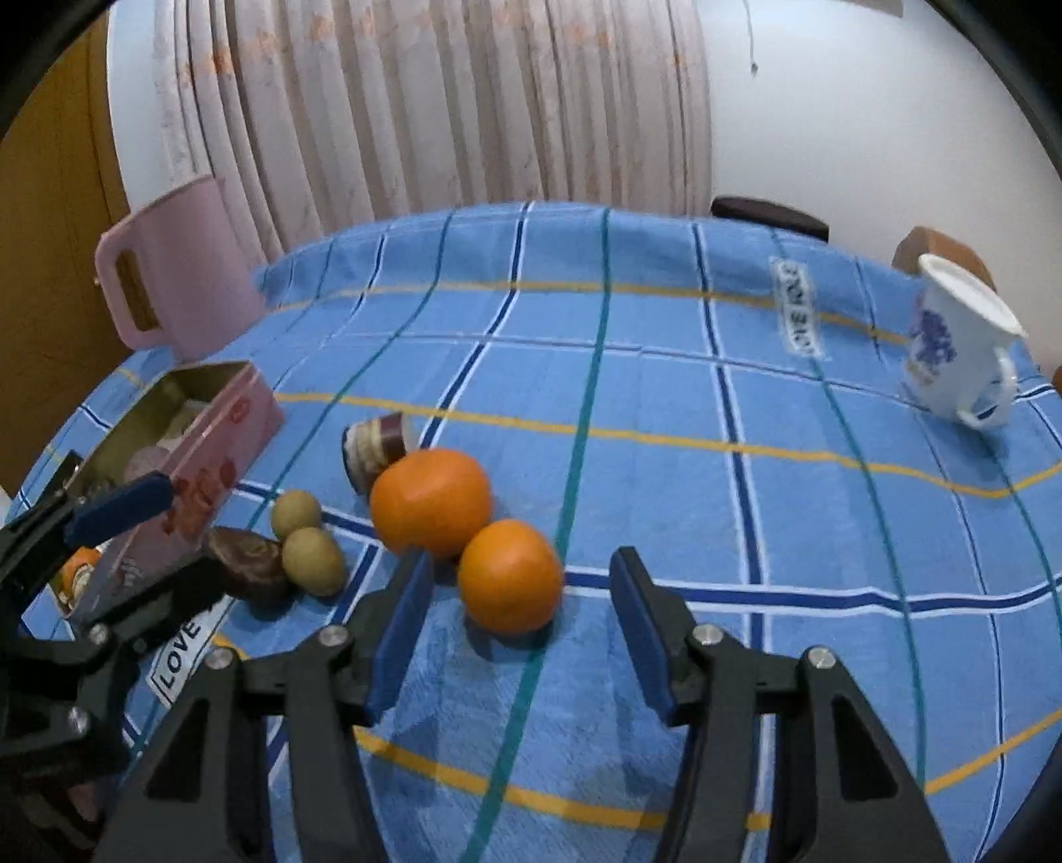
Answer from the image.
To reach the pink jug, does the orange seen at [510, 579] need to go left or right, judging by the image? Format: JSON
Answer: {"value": "left"}
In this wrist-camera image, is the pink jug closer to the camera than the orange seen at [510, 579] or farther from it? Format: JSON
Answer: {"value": "farther"}
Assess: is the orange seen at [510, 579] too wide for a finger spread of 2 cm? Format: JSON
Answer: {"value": true}
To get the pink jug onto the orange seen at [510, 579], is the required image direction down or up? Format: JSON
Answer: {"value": "down"}
